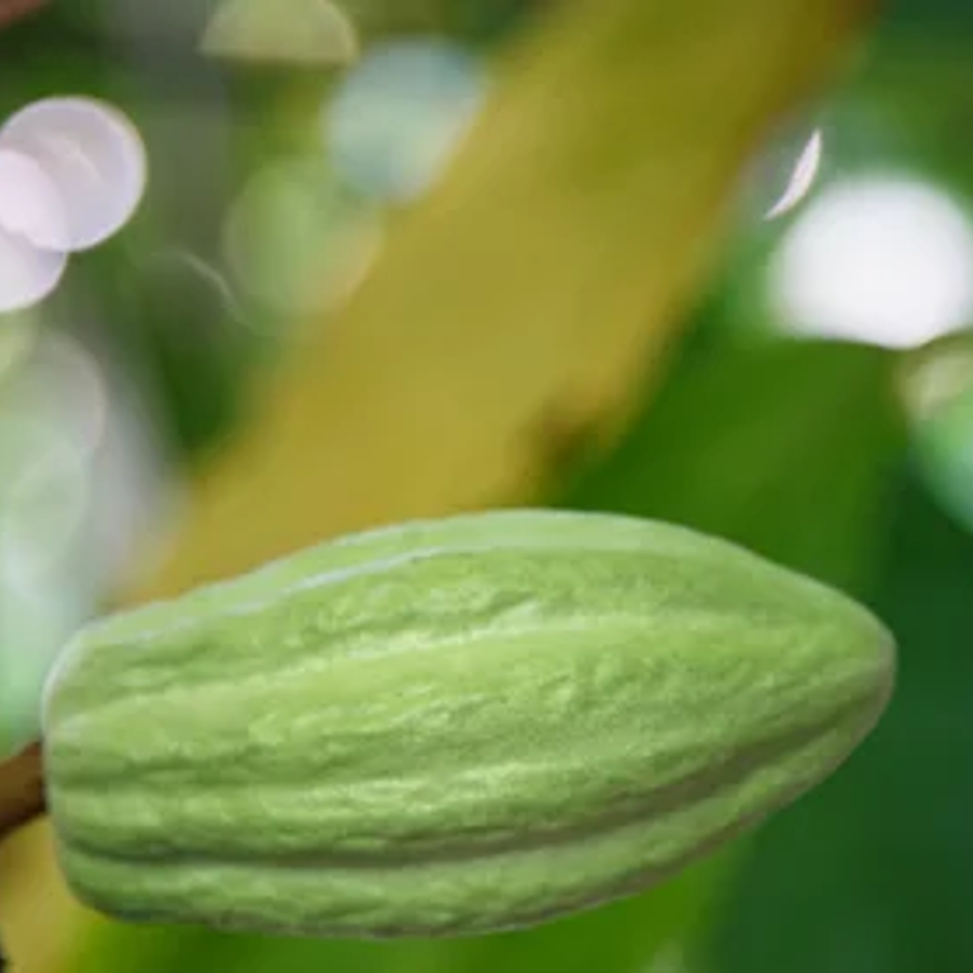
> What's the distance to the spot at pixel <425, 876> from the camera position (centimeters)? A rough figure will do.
49 cm
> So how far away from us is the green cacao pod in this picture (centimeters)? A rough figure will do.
48 cm
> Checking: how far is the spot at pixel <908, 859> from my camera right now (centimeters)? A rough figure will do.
86 cm
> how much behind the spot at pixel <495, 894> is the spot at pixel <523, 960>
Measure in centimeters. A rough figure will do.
29 cm
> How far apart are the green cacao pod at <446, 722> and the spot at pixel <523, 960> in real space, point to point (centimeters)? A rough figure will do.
30 cm
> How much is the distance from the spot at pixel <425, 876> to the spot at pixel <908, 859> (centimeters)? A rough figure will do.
39 cm
